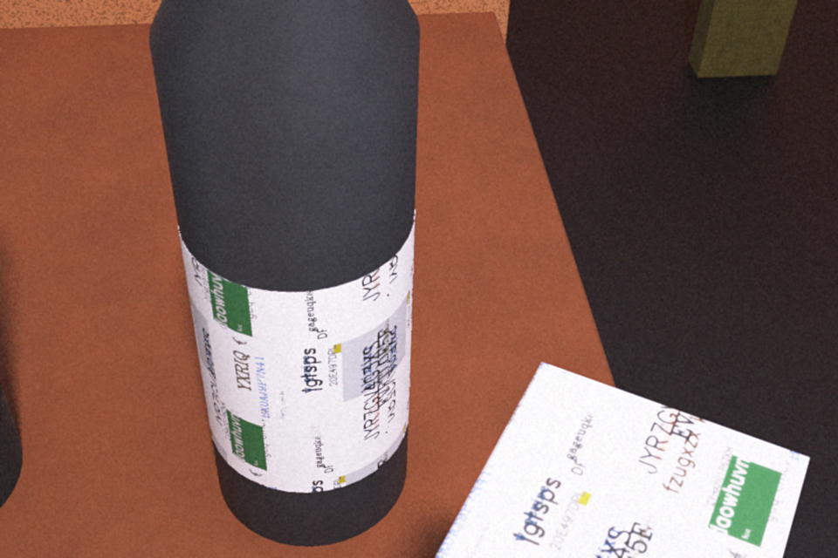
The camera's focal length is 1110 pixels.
Comparing the spot at pixel (277, 445) and the spot at pixel (787, 440), the more distant object is the spot at pixel (787, 440).
From where the picture was taken, the spot at pixel (404, 193) is about 0.386 meters away.
The actual distance between the spot at pixel (586, 208) and the spot at pixel (787, 440) is close to 0.478 meters.
In camera coordinates, the spot at pixel (586, 208) has a depth of 1.657 meters.
Looking at the spot at pixel (669, 91) and the spot at pixel (309, 289), the camera sits closer to the spot at pixel (309, 289).
